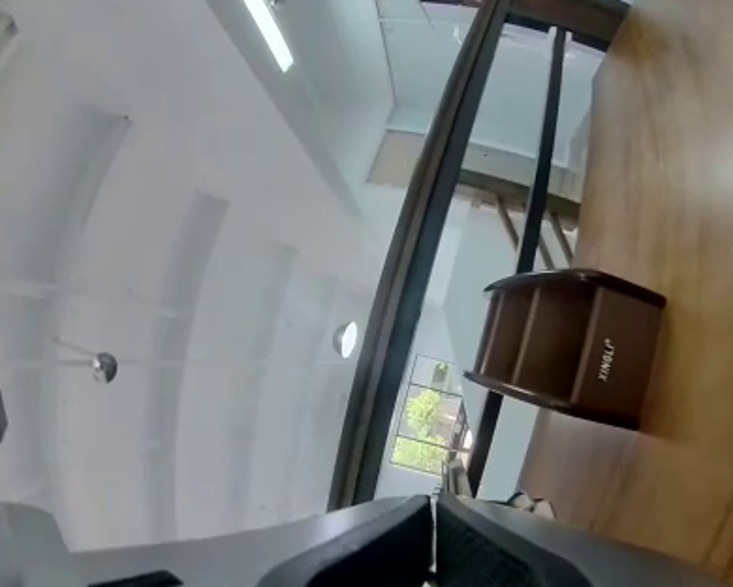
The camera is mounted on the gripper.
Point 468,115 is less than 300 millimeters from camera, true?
No.
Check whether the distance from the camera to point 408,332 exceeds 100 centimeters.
No.
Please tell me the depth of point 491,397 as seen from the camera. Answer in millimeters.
422 millimeters.
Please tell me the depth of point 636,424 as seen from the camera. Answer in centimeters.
Approximately 14.5 centimeters.
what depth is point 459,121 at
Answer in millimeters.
About 538 millimeters.
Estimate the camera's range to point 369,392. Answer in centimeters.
The depth is 45.1 centimeters.
